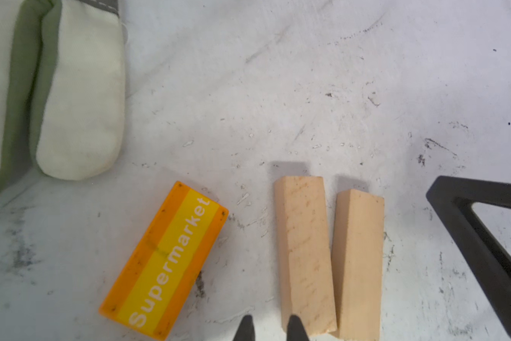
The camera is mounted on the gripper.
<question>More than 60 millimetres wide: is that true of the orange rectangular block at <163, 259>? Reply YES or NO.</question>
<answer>NO</answer>
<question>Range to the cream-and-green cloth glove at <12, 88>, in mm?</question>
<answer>Approximately 105 millimetres.</answer>
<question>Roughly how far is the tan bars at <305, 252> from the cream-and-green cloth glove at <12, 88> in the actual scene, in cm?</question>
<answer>About 14.4 centimetres apart.</answer>
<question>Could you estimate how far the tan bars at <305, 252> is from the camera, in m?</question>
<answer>Roughly 0.133 metres.</answer>
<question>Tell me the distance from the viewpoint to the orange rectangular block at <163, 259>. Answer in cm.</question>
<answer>11.1 centimetres or so.</answer>
